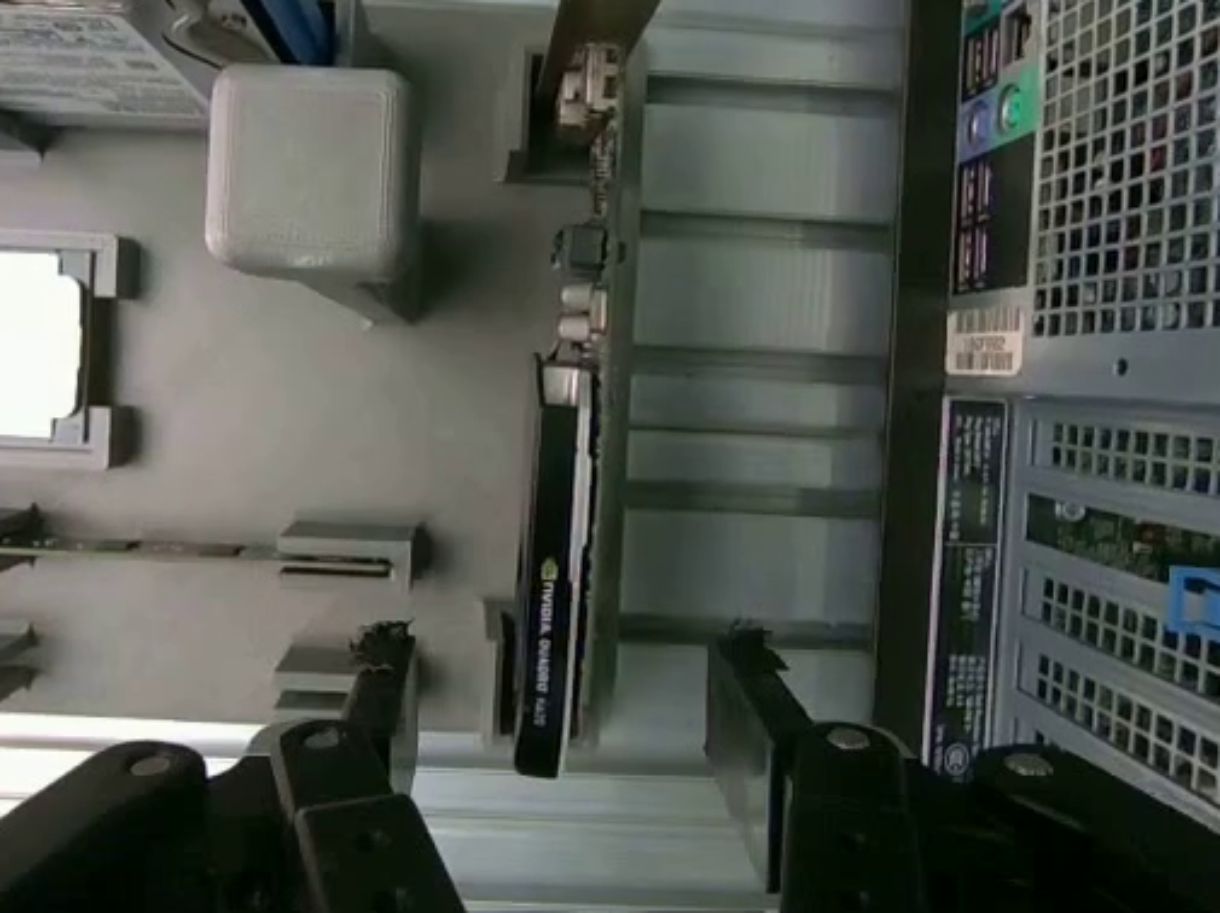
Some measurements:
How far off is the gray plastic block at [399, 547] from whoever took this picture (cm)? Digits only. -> 25.0
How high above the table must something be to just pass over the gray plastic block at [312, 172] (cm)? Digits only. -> 14.6
